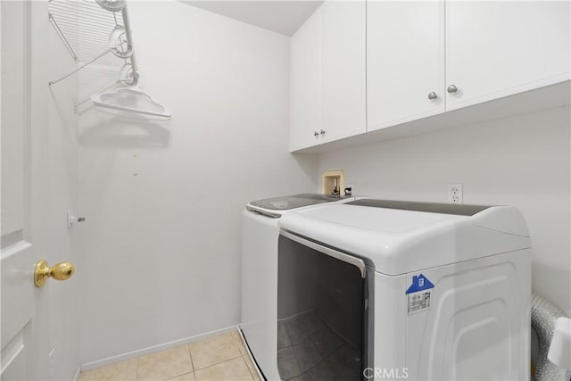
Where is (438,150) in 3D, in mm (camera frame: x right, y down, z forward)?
(817, -214, 1236)

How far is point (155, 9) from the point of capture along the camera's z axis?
61.0 inches

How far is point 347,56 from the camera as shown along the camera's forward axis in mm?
1341

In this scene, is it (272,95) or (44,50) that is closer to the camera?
(44,50)

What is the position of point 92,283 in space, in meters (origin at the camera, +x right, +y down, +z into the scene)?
(-1.18, 0.57, 1.41)

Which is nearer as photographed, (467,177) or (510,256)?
(510,256)

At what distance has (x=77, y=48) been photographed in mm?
1328

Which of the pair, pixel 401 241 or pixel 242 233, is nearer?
pixel 401 241

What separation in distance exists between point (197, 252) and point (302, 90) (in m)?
1.45

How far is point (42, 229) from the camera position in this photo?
63 cm

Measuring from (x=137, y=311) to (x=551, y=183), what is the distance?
2.25 meters

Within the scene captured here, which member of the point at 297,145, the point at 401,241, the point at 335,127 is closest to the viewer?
the point at 401,241

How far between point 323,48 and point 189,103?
1.00m

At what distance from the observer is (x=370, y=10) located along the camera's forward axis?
1175mm

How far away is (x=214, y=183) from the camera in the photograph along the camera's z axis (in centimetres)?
174

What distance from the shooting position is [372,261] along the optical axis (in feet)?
1.94

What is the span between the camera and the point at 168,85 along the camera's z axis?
62.7 inches

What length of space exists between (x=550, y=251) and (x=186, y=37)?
2307 mm

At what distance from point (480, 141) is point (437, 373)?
99 centimetres

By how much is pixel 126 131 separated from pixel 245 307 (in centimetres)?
140

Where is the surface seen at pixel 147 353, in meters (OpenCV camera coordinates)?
(-0.92, 1.10, 1.55)

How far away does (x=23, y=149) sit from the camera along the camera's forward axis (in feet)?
1.71

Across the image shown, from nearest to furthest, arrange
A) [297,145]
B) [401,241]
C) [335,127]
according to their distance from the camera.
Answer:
[401,241], [335,127], [297,145]
